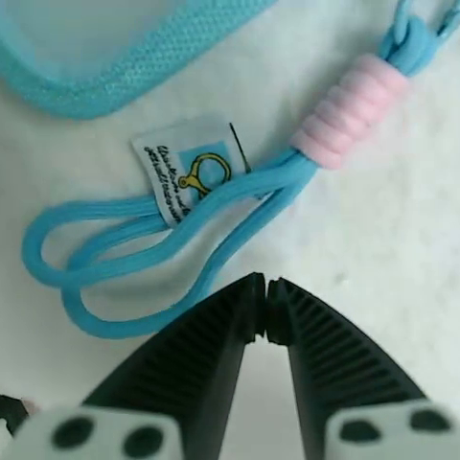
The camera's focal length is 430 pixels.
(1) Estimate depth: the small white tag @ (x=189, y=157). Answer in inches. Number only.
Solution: 5.2
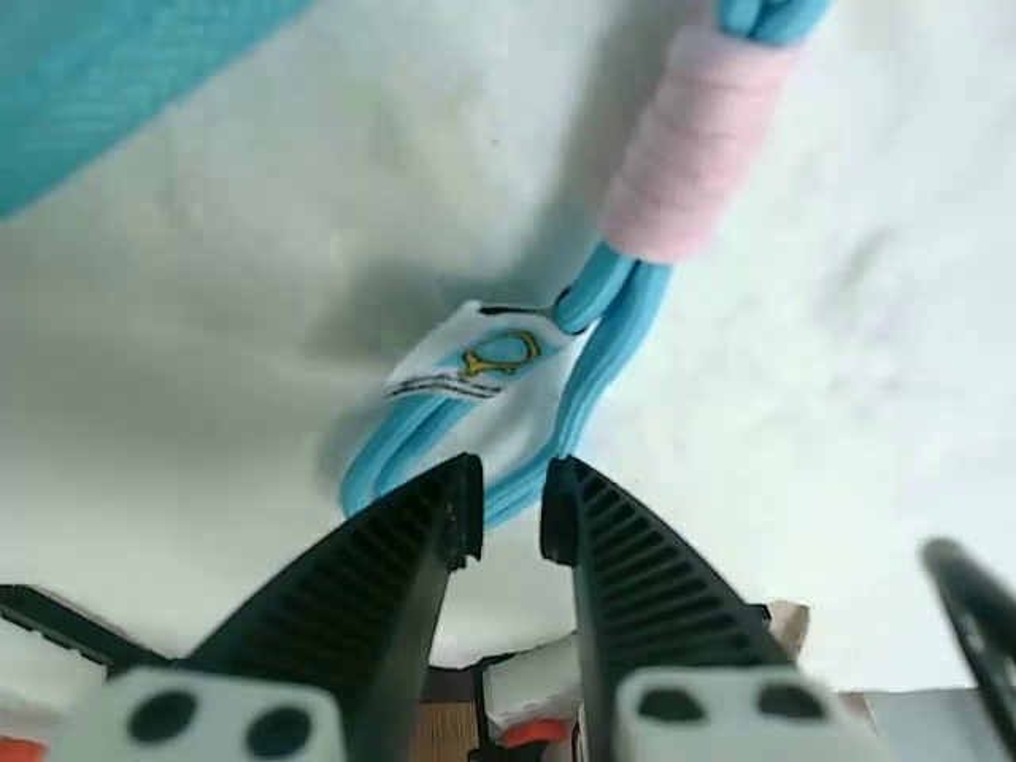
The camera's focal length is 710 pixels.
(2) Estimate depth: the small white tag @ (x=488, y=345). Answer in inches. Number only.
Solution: 5.0
